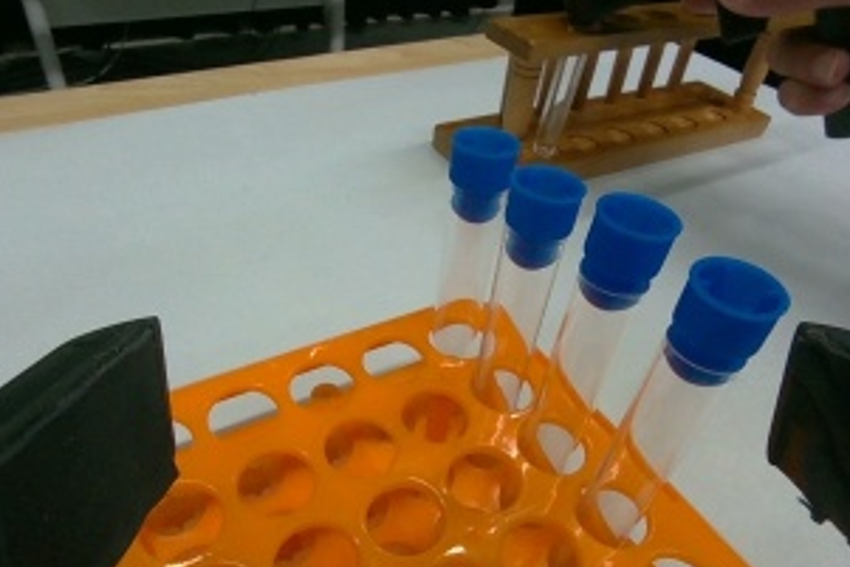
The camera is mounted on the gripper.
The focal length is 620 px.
- will need to grip the blue screw cap @ (735, 300), how wide is it
- 0.015 m.
- Can you tell how far the blue screw cap @ (735, 300) is from the camera?
- 0.105 m.
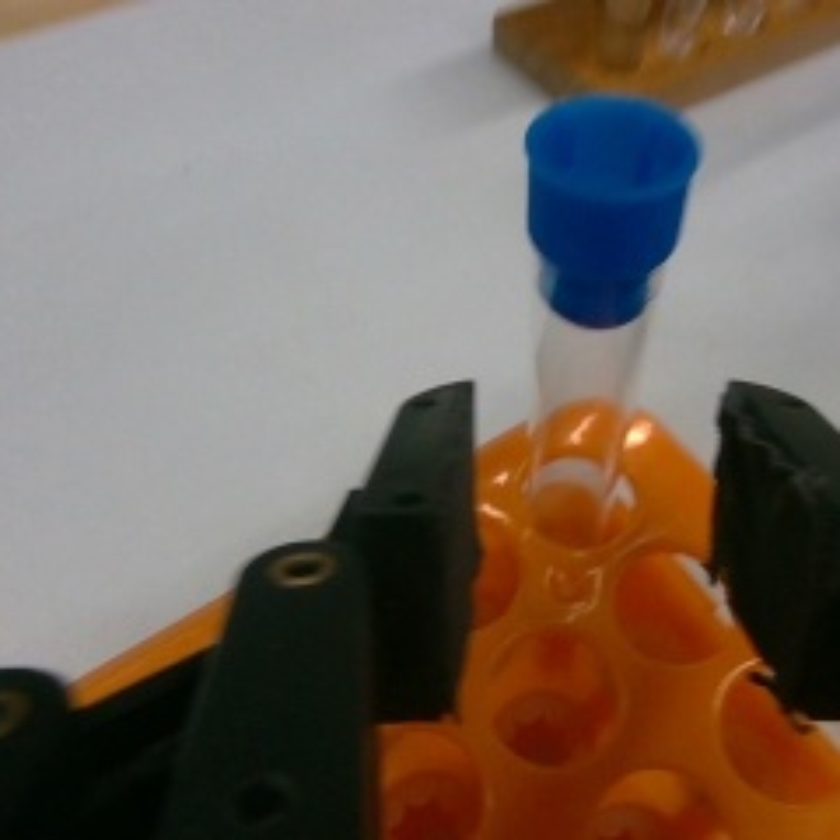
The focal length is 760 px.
- will need to grip the blue cap @ (614, 148), how wide is it
- 0.014 m.
- Can you tell how far the blue cap @ (614, 148) is from the camera?
- 0.071 m.
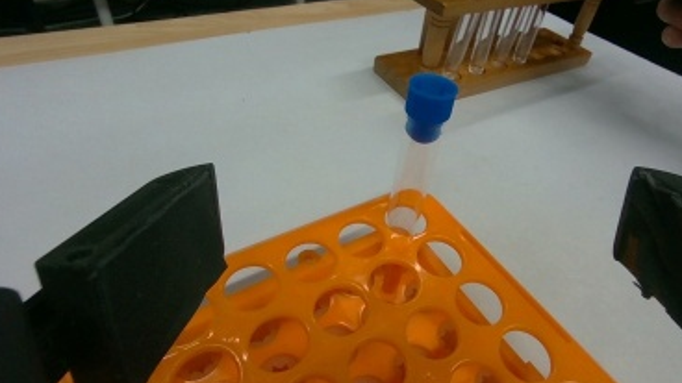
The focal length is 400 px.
- Can you tell how far the blue cap @ (432, 91) is from the camera?
- 0.129 m.
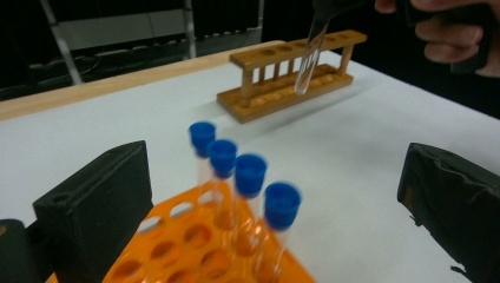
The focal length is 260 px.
- Can you tell how far the blue screw cap @ (250, 163) is from the camera?
- 0.128 m.
